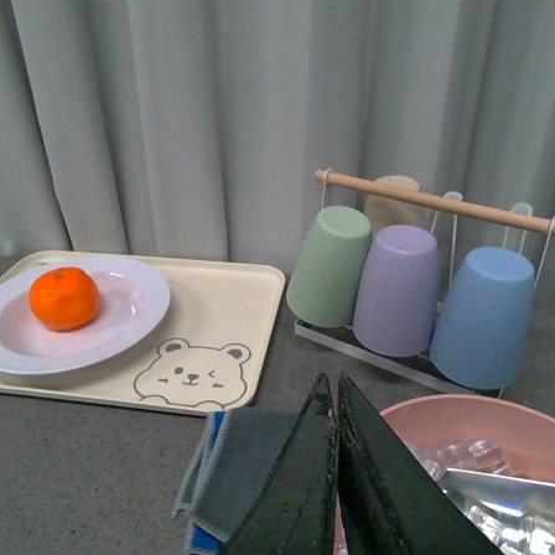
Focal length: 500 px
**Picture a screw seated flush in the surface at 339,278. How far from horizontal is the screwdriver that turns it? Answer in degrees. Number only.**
1

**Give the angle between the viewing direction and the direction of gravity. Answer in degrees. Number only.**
59

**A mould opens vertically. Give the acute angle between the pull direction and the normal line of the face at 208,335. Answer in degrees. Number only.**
1

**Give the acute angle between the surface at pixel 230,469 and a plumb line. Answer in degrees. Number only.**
80

